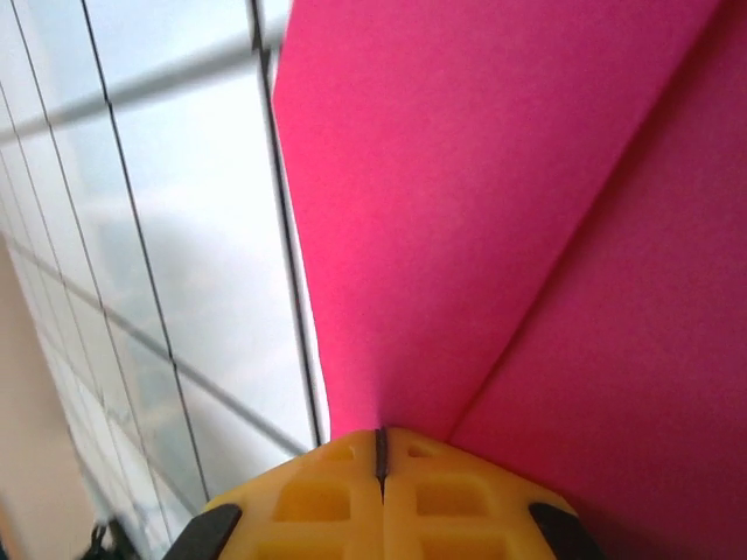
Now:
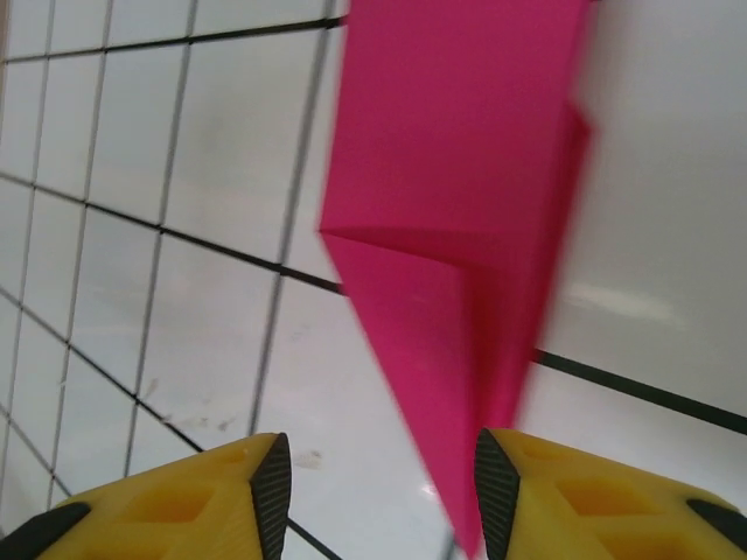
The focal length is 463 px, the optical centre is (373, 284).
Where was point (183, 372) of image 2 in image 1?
[106, 382]
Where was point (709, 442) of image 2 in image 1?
[239, 424]
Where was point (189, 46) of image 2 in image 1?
[18, 138]
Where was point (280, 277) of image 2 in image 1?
[105, 315]
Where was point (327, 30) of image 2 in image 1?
[51, 129]
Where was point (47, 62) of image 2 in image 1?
out of view
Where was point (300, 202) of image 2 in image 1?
[90, 261]
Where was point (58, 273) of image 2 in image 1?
[49, 313]
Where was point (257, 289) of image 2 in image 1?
[102, 324]
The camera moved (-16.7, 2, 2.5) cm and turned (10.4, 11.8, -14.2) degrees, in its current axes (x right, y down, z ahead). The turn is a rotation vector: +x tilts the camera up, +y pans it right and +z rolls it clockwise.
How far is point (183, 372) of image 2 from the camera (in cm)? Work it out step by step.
Match in image 1: (106, 382)
Lens distortion: small
Without the rotation = (106, 382) rotated by (-10.4, -11.8, 14.2) degrees = (-91, 399)
Shift in x = -91 - 183 = -274 px
Pixels from centre = -91 - 373 = -464 px
Depth = (focal length * move right - pixels from centre * move ahead) / shift = (463 * (-16.7) - (-464) * 2.5) / (-274) = (-7732.1 - (-1160)) / (-274) = -6572.1 / (-274) = 24.0 cm
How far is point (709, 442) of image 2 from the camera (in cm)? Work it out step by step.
Match in image 1: (239, 424)
Lens distortion: small
Without the rotation = (239, 424) rotated by (-10.4, -11.8, 14.2) degrees = (65, 483)
Shift in x = 65 - 709 = -644 px
Pixels from centre = 65 - 373 = -308 px
Depth = (focal length * move right - pixels from centre * move ahead) / shift = (463 * (-16.7) - (-308) * 2.5) / (-644) = (-7732.1 - (-770)) / (-644) = -6962.1 / (-644) = 10.8 cm
